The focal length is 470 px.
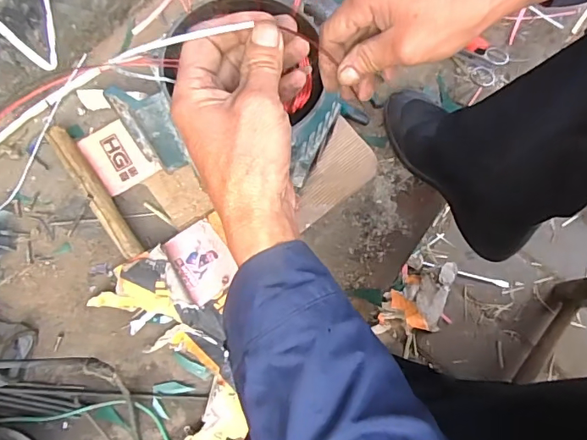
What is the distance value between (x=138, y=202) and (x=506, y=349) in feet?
2.014

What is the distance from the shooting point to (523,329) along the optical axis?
77.7cm

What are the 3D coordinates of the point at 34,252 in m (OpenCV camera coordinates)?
(-0.329, 0.041, 0.599)

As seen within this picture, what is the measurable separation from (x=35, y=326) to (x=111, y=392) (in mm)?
127

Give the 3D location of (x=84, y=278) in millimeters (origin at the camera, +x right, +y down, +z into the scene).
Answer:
(-265, 74, 596)

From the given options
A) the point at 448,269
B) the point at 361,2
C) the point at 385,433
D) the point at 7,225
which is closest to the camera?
the point at 385,433

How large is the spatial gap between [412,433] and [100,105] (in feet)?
1.924

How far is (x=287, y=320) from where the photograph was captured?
0.825ft

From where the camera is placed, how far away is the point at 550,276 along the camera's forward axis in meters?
0.800

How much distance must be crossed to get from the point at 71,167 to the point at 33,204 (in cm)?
7.2

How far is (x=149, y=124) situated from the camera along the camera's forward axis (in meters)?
0.488

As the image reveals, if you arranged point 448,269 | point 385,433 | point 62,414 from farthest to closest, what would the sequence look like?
point 448,269 > point 62,414 > point 385,433

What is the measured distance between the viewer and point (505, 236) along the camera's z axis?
600 millimetres

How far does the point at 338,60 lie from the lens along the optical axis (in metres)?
0.364

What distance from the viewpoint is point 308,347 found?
0.247 metres

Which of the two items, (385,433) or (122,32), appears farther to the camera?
(122,32)

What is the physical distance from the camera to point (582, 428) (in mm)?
330

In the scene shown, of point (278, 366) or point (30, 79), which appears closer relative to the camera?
point (278, 366)

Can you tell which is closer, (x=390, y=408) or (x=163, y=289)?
(x=390, y=408)

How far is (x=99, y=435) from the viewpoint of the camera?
0.549 m

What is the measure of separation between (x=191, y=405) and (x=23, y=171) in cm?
37.7

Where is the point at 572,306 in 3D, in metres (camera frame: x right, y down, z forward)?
(0.437, 0.136, 0.739)

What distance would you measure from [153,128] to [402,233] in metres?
0.352
